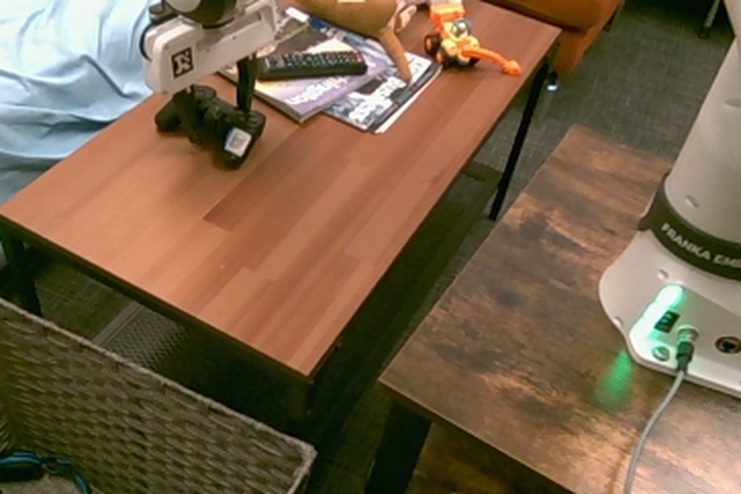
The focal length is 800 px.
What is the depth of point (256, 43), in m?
1.04
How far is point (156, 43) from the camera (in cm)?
93.9
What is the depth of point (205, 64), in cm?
99.7
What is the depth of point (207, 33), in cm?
97.1
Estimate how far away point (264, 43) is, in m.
1.06
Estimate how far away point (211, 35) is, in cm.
98.6
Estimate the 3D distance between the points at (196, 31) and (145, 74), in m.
0.08
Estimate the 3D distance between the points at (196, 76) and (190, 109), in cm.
4.7
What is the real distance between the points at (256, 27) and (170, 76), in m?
0.14
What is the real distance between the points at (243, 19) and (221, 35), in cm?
3.9
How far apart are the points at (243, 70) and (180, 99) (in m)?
0.10
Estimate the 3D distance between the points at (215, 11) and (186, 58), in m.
0.17
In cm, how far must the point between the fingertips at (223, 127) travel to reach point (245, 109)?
4.2
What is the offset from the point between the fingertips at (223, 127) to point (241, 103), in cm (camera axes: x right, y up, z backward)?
2.5, 3.6, -0.9
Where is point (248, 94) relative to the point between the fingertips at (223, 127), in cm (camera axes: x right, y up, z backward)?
3.5, 4.2, 1.2
